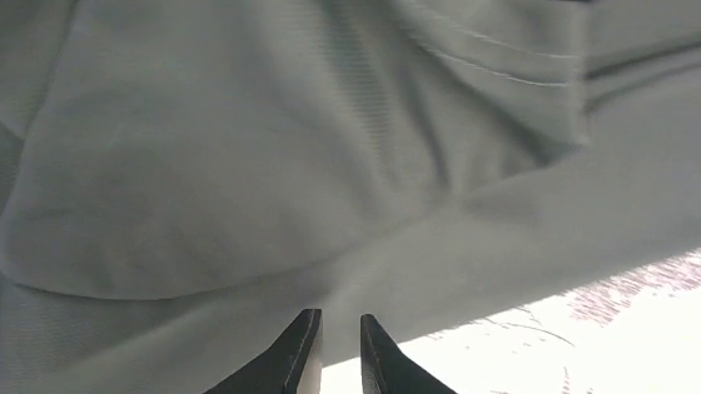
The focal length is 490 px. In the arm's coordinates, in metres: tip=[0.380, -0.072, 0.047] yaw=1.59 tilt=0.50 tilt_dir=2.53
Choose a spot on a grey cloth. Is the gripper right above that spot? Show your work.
Grey cloth: at (205, 149)
Where the gripper would land: (312, 275)
Gap right in the image ≈ -0.031 m
Gap up in the image ≈ 0.047 m
Image right, in the arm's axes = (cos(yaw), sin(yaw)) = (cos(1.59), sin(1.59)) = (-0.019, 1.000)
Image up, in the arm's axes = (-sin(yaw), cos(yaw)) = (-1.000, -0.019)
Move = gap right × image right + gap up × image up = -0.031 × (-0.019, 1.000) + 0.047 × (-1.000, -0.019) = (-0.046, -0.032) m
Target = tip + move = (0.380, -0.072) + (-0.046, -0.032) = (0.334, -0.104) m
Distance to move = √((-0.046)² + (-0.032)²) = 0.056 m
Lined up (within 0.02 m)? 0.056 ≥ 0.02, so no
